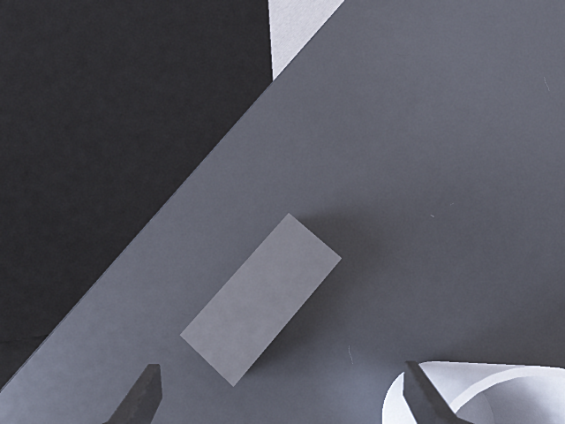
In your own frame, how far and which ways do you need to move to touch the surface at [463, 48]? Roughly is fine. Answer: right: 13 centimeters, up: 14 centimeters and forward: 17 centimeters
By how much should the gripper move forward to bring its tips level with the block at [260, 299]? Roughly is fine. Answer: 9 centimeters
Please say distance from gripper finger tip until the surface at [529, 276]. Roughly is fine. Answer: 19 centimeters
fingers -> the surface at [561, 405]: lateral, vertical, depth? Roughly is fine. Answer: right: 12 centimeters, down: 3 centimeters and forward: 3 centimeters
